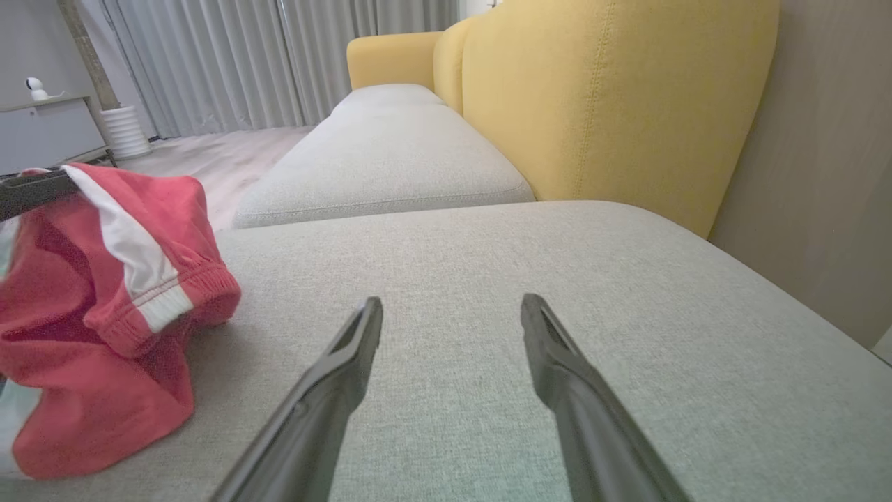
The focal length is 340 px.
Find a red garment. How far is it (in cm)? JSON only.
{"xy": [119, 279], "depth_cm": 15.9}
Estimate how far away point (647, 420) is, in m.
0.180
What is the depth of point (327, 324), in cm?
24.2
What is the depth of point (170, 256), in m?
0.167
